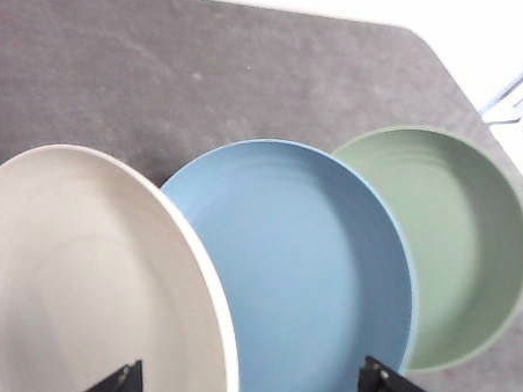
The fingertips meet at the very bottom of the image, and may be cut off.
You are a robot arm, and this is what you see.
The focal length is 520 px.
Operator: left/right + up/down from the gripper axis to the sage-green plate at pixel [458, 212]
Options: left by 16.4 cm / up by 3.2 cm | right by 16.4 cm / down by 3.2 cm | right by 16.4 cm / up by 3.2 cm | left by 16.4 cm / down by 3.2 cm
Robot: right by 16.4 cm / down by 3.2 cm
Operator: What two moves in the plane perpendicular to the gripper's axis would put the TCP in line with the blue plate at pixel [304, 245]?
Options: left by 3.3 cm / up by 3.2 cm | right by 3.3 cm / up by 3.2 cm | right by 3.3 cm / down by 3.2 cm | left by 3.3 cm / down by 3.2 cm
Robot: right by 3.3 cm / down by 3.2 cm
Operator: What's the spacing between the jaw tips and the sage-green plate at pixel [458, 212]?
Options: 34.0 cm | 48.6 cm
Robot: 34.0 cm
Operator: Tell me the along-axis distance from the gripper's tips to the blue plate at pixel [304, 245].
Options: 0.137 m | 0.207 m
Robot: 0.207 m
